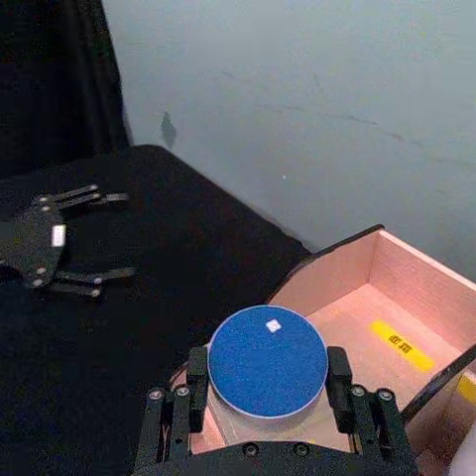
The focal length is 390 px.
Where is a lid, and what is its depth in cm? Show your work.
Pixel: (267, 360)
Edges: (207, 361), (327, 361)
Span in pixels = 327 - 207 = 120 px
Real span ≈ 4.6 cm
Distance from the camera = focal length * real span / span in pixels = 390 * 4.6 / 120 = 14.9 cm
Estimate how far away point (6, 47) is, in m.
0.736
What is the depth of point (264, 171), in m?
0.543
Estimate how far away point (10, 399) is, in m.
0.346
